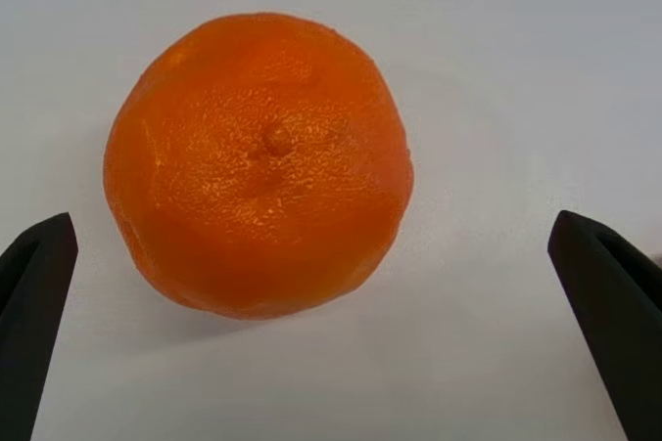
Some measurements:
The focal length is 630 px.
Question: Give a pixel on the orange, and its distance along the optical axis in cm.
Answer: column 260, row 162, 13.0 cm

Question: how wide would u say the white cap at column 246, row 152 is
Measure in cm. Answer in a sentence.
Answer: I can't find the white cap in this picture.

